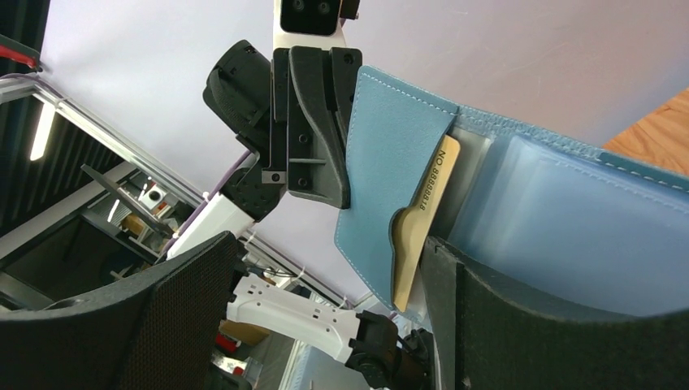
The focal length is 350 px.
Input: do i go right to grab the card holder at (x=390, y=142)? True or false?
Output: True.
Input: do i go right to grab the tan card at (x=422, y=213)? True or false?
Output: True.
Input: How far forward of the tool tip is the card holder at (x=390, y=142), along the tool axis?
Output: Around 2.8 centimetres.
